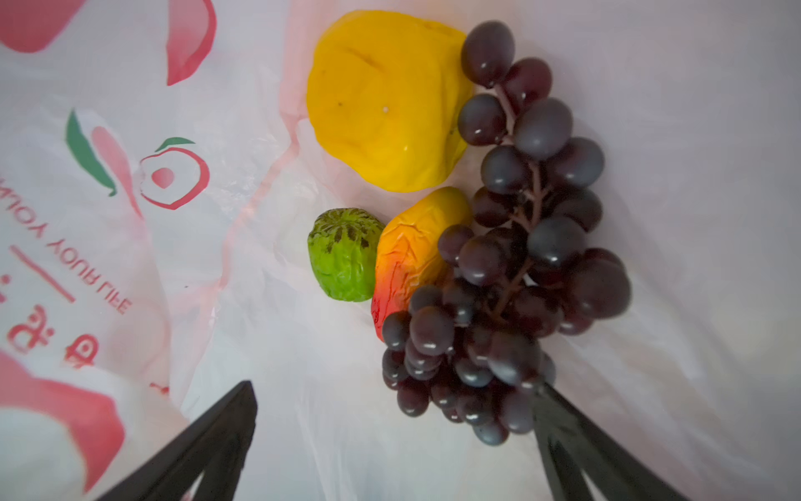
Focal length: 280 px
The gripper needs to line up with the loose grapes at (533, 260); what side-to-side move does that take? A rough figure will do. Spell it out. -> Right: fifty-eight millimetres
How far past the fingertips, in the pointing direction, is the loose grapes at (533, 260)? A rough figure will do. Spell it out. -> Thirty-three millimetres
by how far is the loose grapes at (533, 260) above or below the gripper axis in the wrist cam image
A rough figure will do. Spell it out. -> Up: thirty millimetres
